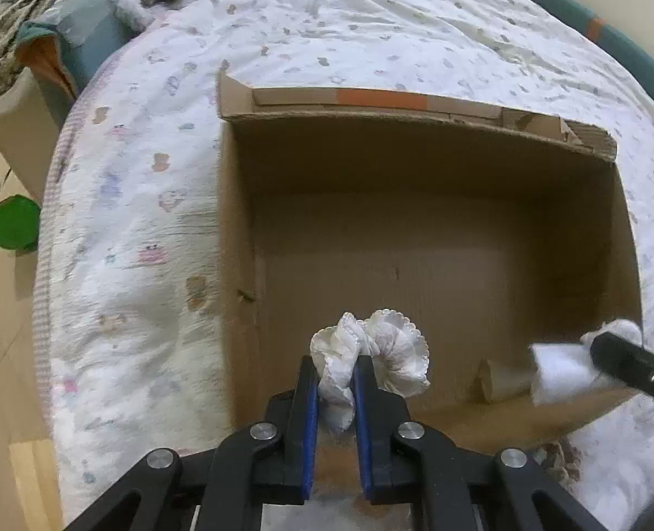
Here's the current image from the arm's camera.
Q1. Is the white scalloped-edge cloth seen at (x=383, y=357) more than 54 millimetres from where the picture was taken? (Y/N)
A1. Y

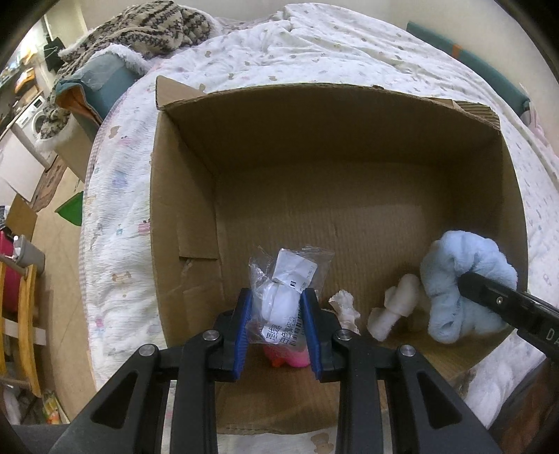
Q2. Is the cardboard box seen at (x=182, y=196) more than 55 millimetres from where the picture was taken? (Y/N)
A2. Y

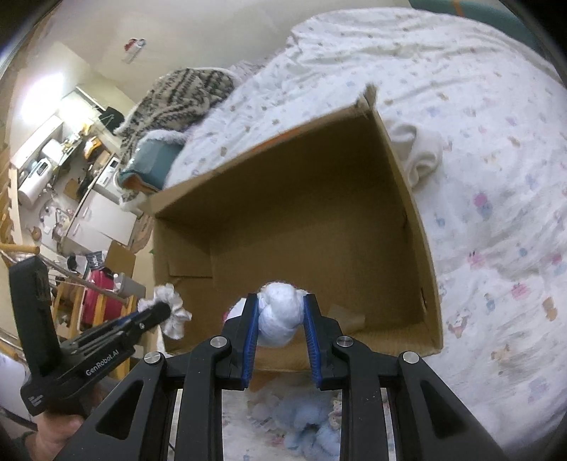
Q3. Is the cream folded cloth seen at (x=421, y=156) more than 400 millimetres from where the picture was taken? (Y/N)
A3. N

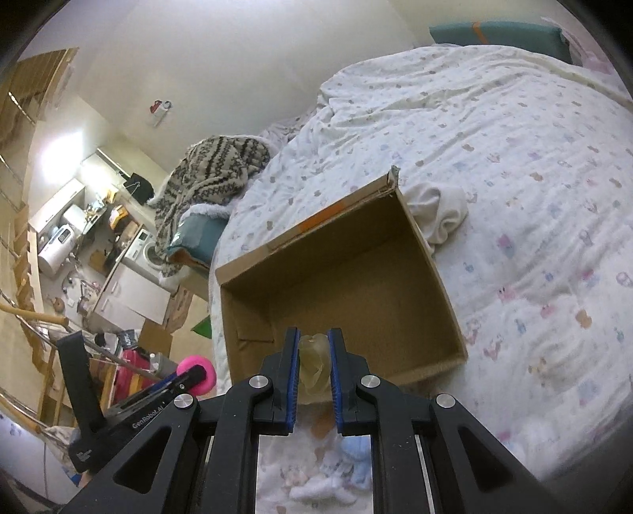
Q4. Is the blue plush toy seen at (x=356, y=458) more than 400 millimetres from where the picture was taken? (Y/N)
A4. N

